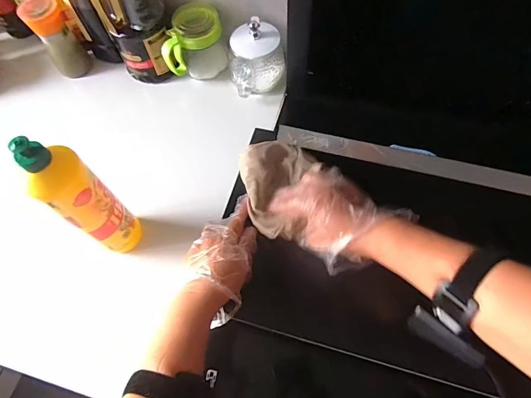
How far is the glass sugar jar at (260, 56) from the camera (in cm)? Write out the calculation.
Edge pixels: (256, 16), (256, 95)
True size ≈ 13.3 cm
Size in the image = 95 - 16 = 79 px
Focal length ≈ 350 px
Distance = focal length × true size / size in the image = 350 × 13.3 / 79 = 58.9 cm
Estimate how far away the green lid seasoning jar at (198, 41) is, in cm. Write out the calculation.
Edge pixels: (196, 1), (196, 80)
True size ≈ 13.6 cm
Size in the image = 80 - 1 = 79 px
Distance = focal length × true size / size in the image = 350 × 13.6 / 79 = 60.3 cm
